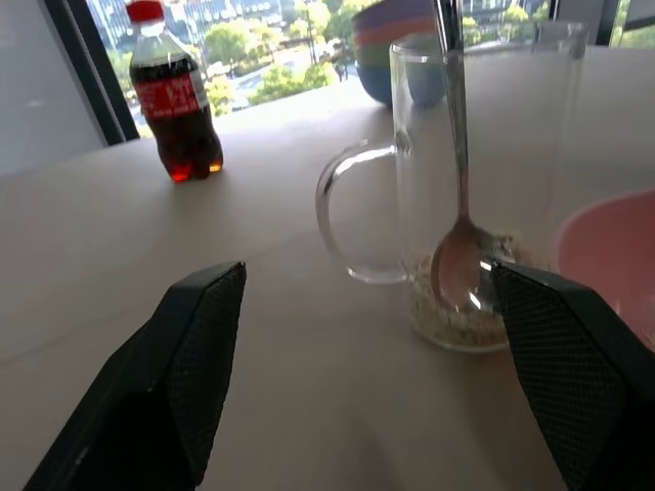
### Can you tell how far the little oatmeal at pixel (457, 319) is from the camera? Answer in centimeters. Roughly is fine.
Around 15 cm.

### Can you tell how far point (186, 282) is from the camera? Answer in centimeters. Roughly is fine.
Around 8 cm.

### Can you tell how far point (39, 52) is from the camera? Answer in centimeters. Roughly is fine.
Around 77 cm.

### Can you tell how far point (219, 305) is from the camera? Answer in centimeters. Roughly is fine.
Around 8 cm.

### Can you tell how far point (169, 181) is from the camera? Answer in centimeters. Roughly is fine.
Around 40 cm.

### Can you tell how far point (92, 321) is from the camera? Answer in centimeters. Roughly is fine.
Around 21 cm.

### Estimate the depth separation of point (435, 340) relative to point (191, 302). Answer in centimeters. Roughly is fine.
Around 9 cm.

